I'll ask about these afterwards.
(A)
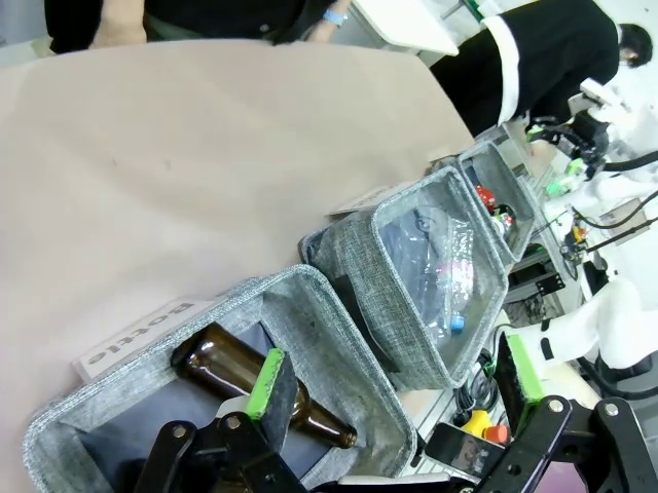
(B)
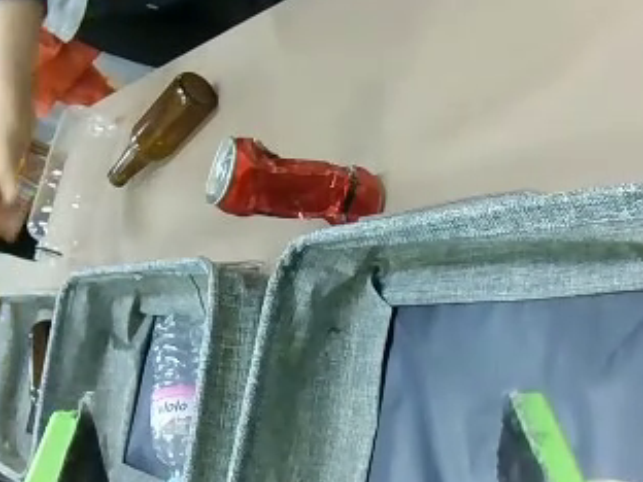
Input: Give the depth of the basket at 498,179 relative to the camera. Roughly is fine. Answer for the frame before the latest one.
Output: about 82 cm
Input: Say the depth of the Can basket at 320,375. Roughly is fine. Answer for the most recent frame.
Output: about 51 cm
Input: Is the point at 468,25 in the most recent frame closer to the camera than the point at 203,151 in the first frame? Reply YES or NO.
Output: NO
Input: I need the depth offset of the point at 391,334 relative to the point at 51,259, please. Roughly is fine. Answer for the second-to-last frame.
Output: about 12 cm
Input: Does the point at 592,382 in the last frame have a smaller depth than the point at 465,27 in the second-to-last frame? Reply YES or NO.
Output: YES
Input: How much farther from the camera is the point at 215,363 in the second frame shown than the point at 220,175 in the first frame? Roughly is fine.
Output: 11 cm
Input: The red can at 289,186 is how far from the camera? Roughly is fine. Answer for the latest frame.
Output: about 52 cm
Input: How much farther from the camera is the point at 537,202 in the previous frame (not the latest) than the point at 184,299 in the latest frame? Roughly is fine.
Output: 89 cm
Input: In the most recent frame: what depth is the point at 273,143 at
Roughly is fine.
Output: about 71 cm
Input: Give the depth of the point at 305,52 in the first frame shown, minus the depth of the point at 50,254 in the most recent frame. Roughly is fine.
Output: -54 cm
